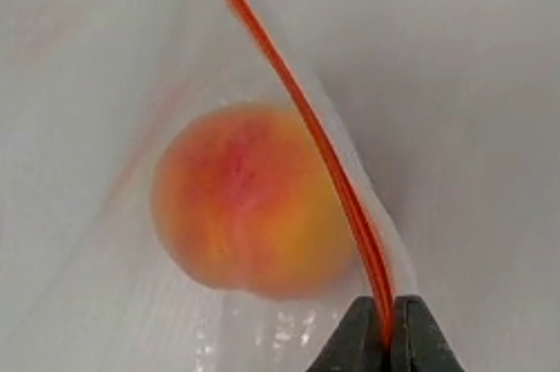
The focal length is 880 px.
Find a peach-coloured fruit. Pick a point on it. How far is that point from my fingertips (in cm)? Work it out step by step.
Where the fingertips would meet: at (388, 313), depth ≈ 14.9 cm
Peach-coloured fruit: at (248, 219), depth ≈ 31.0 cm
Ahead = object depth − fingertip depth = 31.0 − 14.9 = 16.1 cm
Right of the fingertips ≈ -5.3 cm
Down from the fingertips ≈ -1.1 cm
Distance = √(ahead² + right² + down²) = √(16.1² + (-5.3)² + (-1.1)²) = 17.0 cm
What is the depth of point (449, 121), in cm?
36.7
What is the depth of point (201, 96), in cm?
40.2
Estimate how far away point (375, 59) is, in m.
0.380
